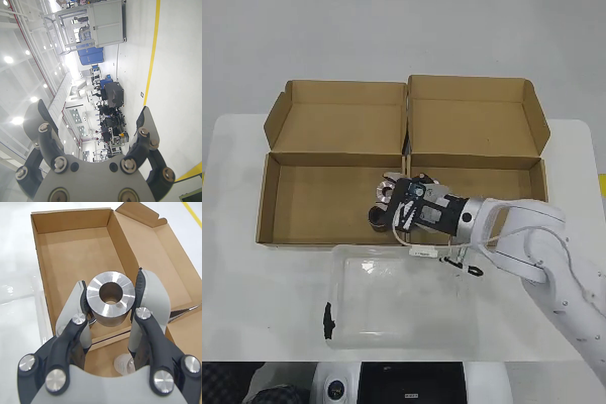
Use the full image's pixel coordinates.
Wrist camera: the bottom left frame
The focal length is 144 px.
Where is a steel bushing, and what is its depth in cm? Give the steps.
Pixel: (109, 308)
Edges: (91, 308), (133, 287)
Apparent size = √((133 - 91)² + (308 - 287)²) = 47 px
True size ≈ 3.7 cm
Depth = focal length · true size / apparent size = 144 · 3.7 / 47 = 11.3 cm
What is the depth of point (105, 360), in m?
0.303
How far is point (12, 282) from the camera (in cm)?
26.1
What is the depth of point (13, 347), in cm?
27.8
